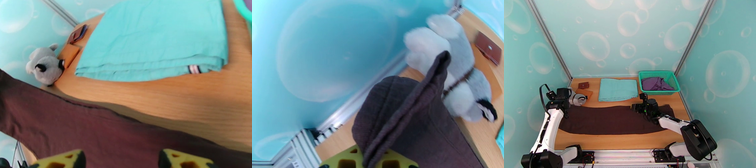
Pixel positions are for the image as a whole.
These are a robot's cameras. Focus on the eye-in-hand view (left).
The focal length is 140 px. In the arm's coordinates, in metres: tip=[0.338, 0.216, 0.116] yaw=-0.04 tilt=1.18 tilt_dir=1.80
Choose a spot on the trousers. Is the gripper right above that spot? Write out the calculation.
Trousers: at (119, 142)
Going straight down, the gripper lands at: (166, 162)
Offset right in the picture ≈ -0.065 m
Offset up in the picture ≈ 0.036 m
Picture right, in the arm's axes = (cos(yaw), sin(yaw)) = (cos(-0.04), sin(-0.04)) = (0.999, -0.040)
Picture up, in the arm's axes = (-sin(yaw), cos(yaw)) = (0.040, 0.999)
Move = offset right × picture right + offset up × picture up = -0.065 × (0.999, -0.040) + 0.036 × (0.040, 0.999) = (-0.063, 0.039) m
New position = tip + move = (0.338, 0.216) + (-0.063, 0.039) = (0.275, 0.255) m
Length of the move = √((-0.063)² + 0.039²) = 0.074 m
Lined up (within 0.02 m)? 0.074 ≥ 0.02, so no
